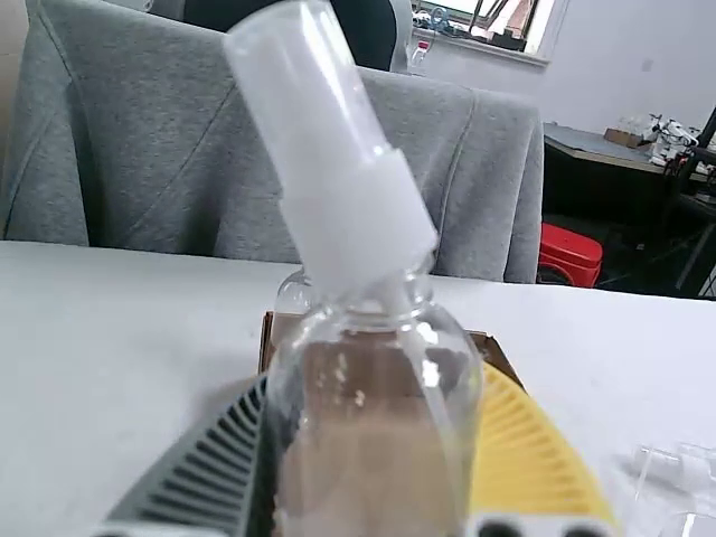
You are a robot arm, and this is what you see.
- For the point at [386, 488] and the point at [665, 402], which is farther from the camera? Use a full sentence.
- For the point at [386, 488] versus the point at [665, 402], the deeper object is the point at [665, 402].
- For the point at [684, 342] and the point at [452, 22], which is farther from the camera? Use a full sentence.
- For the point at [684, 342] versus the point at [452, 22], the deeper object is the point at [452, 22].
- For the point at [712, 147] and the point at [347, 180], which is farther from the camera? Use a full sentence.
- For the point at [712, 147] versus the point at [347, 180], the deeper object is the point at [712, 147].
- What is the direct line distance between the point at [452, 22] and the point at [150, 106]? Use a full sentence.
- The vector from the point at [452, 22] to the point at [150, 106] has a length of 190.6 centimeters.
- How far apart, point to point, are the point at [712, 147] and the point at [386, 488]? Use a full sentence.
- A string stretched from the point at [712, 147] to the point at [386, 488] would measure 200.4 centimeters.
- Give me the depth of the point at [150, 106]. Use a full sentence.
- The point at [150, 106] sits 44.9 centimeters from the camera.
